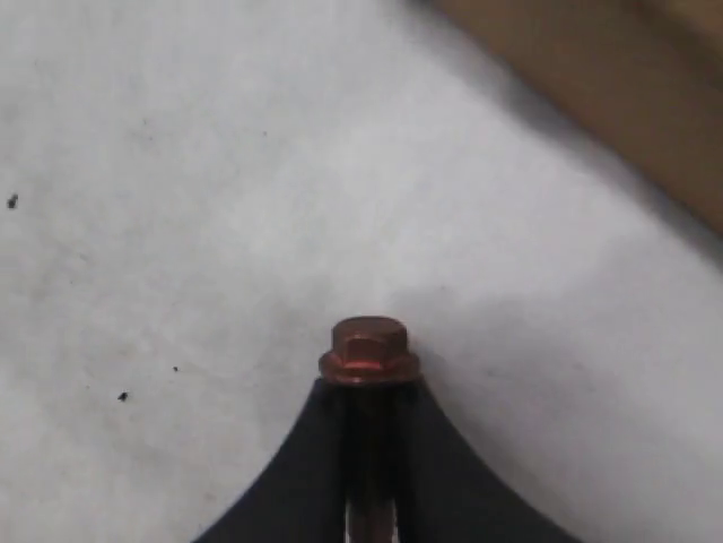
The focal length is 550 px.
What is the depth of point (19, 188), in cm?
12.2
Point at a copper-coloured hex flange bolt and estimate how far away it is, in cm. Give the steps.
Location: (369, 353)
Endpoints: (330, 351), (409, 351)
Span in the image = 409 - 330 = 79 px
Physical span ≈ 1.5 cm
Distance = focal length · physical span / span in the image = 550 · 1.5 / 79 = 10.4 cm
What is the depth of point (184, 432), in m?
0.128
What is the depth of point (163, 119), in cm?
12.1
